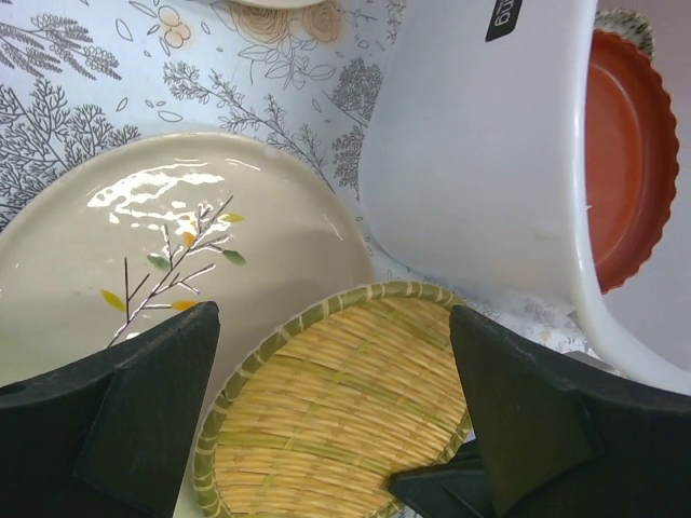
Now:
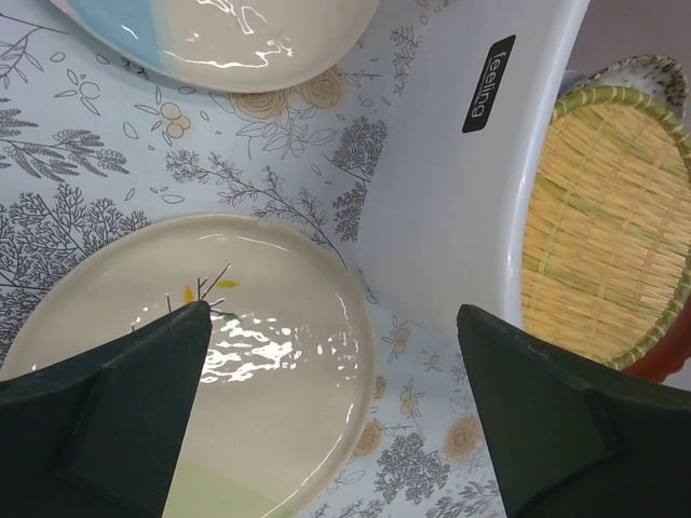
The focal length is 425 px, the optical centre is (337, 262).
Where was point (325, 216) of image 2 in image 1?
[325, 157]
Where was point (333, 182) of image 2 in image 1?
[332, 122]
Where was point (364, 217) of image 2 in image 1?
[364, 160]
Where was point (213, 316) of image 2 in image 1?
[214, 253]
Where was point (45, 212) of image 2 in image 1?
[19, 111]
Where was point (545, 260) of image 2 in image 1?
hidden
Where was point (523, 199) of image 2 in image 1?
[579, 79]
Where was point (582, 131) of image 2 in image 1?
hidden
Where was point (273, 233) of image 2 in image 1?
[279, 164]
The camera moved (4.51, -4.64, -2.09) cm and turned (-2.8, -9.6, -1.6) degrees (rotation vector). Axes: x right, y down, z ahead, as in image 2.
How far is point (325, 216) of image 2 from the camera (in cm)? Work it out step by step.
Same point in image 1: (325, 157)
Lens distortion: small
With the camera's turn undone = (325, 157) rotated by (2.8, 9.6, 1.6) degrees = (400, 134)
Disparity in y = 134 - 216 = -82 px
Pixels from centre = 134 - 262 = -128 px
Depth = (focal length × move down - pixels from centre × move ahead) / disparity = (425 × (-4.64) - (-128) × (-2.09)) / (-82) = (-1972 - 267.52) / (-82) = -2239.52 / (-82) = 27.3 cm
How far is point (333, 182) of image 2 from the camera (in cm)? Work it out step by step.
Same point in image 1: (332, 122)
Lens distortion: small
With the camera's turn undone = (332, 122) rotated by (2.8, 9.6, 1.6) degrees = (409, 97)
Disparity in y = 97 - 182 = -85 px
Pixels from centre = 97 - 262 = -165 px
Depth = (focal length × move down - pixels from centre × move ahead) / disparity = (425 × (-4.64) - (-165) × (-2.09)) / (-85) = (-1972 - 344.85) / (-85) = -2316.85 / (-85) = 27.3 cm
